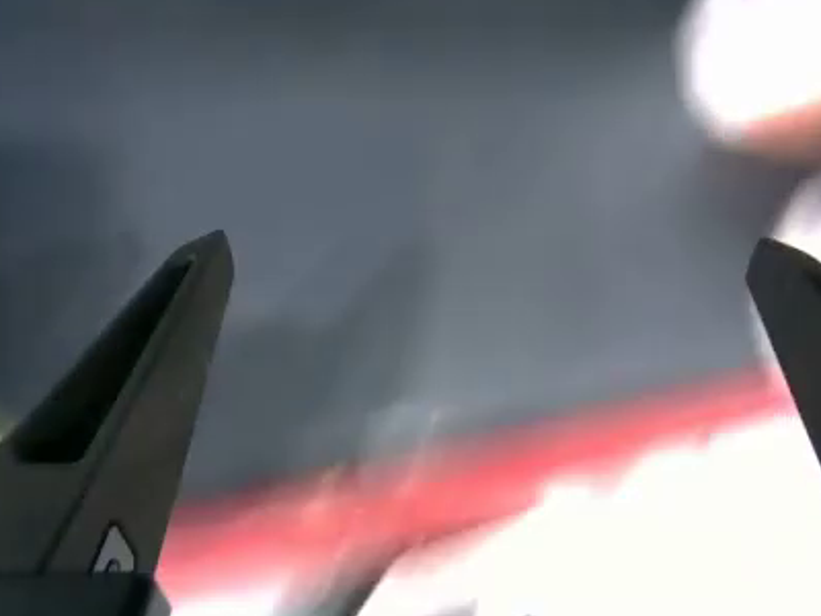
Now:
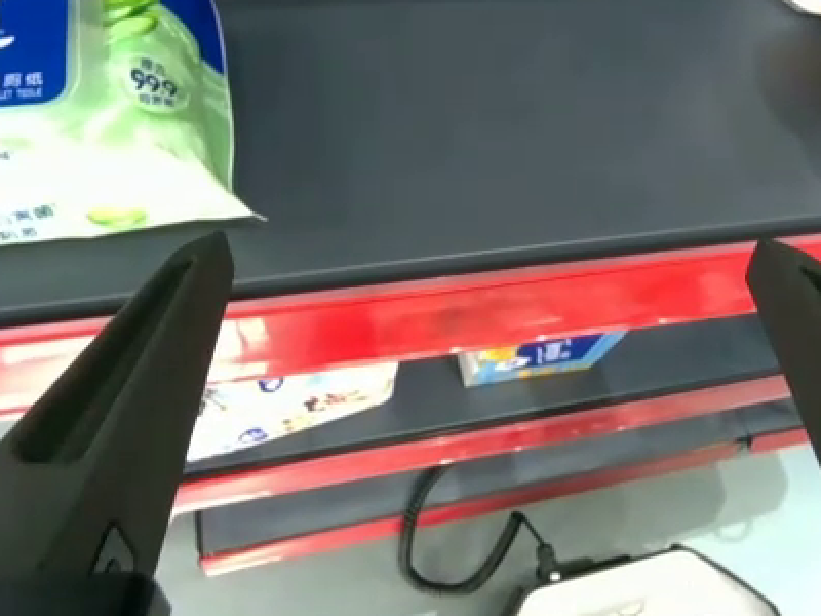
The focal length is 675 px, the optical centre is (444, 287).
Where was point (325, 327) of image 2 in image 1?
hidden
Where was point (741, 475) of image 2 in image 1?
hidden
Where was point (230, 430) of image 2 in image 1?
hidden
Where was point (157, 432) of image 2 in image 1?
on the gripper
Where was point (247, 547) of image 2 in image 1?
hidden
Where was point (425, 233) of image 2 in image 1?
[295, 392]
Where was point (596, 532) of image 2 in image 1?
hidden
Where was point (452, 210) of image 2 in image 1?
[332, 354]
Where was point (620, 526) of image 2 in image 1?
hidden
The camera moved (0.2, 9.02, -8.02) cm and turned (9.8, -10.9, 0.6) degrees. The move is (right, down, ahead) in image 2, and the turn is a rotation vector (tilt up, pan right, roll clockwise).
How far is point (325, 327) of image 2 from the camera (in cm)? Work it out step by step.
Same point in image 1: hidden, so can't triangulate
Depth ≈ 27.5 cm
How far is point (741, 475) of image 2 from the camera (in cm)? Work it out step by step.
Same point in image 1: hidden, so can't triangulate
Depth ≈ 120.1 cm
